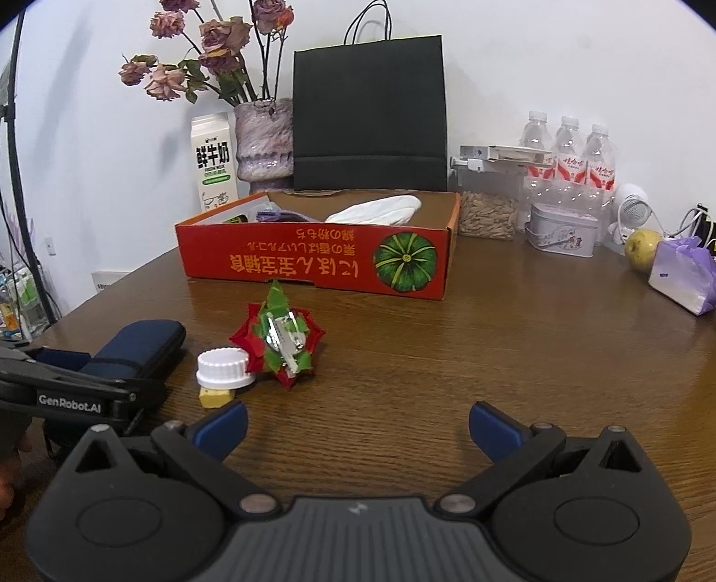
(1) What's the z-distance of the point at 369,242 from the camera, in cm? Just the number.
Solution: 31.3
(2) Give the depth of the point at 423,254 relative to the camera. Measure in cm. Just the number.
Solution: 30.3
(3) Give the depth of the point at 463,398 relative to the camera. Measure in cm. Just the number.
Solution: 19.9
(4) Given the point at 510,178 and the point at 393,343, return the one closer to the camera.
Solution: point at 393,343
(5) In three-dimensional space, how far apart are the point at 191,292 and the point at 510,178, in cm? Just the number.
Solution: 46.9
